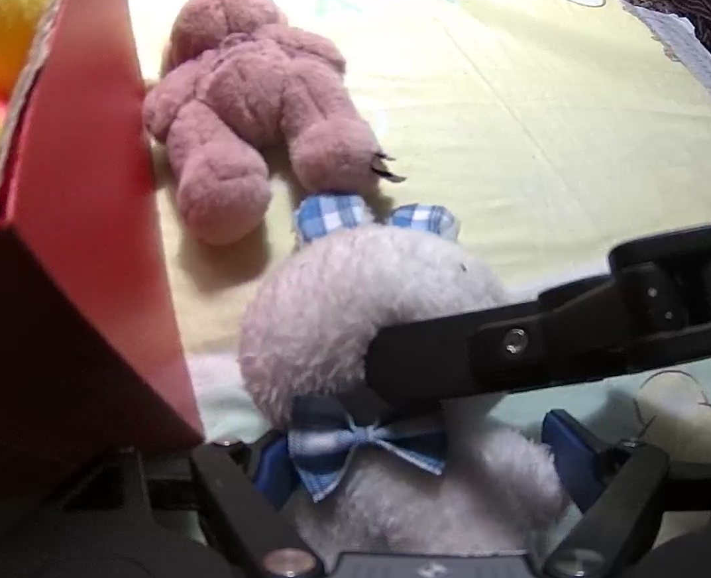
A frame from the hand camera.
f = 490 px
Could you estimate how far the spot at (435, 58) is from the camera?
0.28 meters
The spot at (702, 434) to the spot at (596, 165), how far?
0.15 meters
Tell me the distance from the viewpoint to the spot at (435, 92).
0.26 meters
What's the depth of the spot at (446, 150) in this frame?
0.24 meters
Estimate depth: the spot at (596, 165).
0.24 meters
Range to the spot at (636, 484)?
0.07 meters
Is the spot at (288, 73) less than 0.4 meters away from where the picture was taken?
yes
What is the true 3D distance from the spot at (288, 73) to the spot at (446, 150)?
0.09 meters
